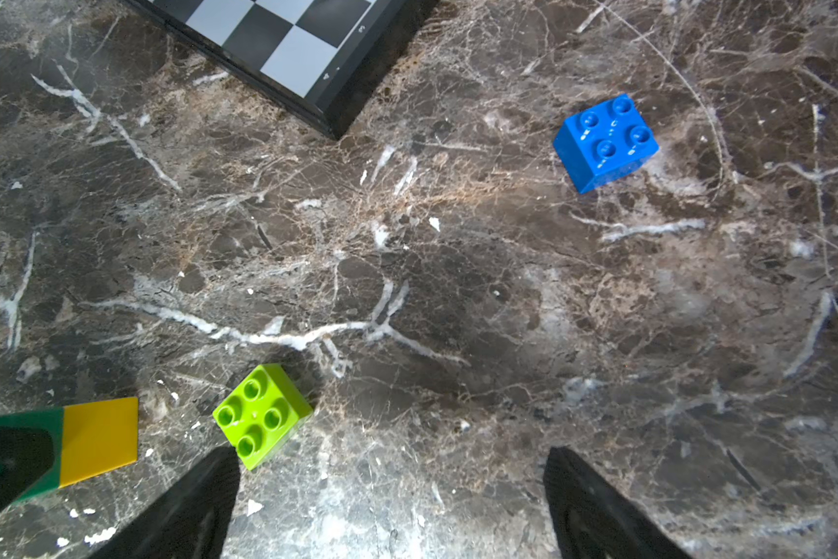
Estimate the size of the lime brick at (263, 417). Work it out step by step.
Physical size ≈ 3.3 cm
Edges: (238, 385), (283, 442)
Apparent size = √((283 - 238)² + (442 - 385)²) = 73 px
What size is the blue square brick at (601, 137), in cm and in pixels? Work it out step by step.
Physical size ≈ 3.5 cm
Edges: (588, 109), (621, 177)
Apparent size = √((621 - 588)² + (177 - 109)²) = 76 px
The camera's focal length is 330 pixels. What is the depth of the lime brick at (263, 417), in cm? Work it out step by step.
Depth = focal length × physical size / apparent size = 330 × 3.3 / 73 = 14.9 cm
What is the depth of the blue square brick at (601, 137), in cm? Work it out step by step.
Depth = focal length × physical size / apparent size = 330 × 3.5 / 76 = 15.2 cm
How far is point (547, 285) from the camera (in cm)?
16.8
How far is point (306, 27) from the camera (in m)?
0.186
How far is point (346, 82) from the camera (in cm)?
17.8
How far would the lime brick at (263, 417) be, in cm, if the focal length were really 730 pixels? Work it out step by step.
Depth = focal length × physical size / apparent size = 730 × 3.3 / 73 = 33.0 cm
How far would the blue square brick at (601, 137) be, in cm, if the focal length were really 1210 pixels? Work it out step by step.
Depth = focal length × physical size / apparent size = 1210 × 3.5 / 76 = 55.7 cm
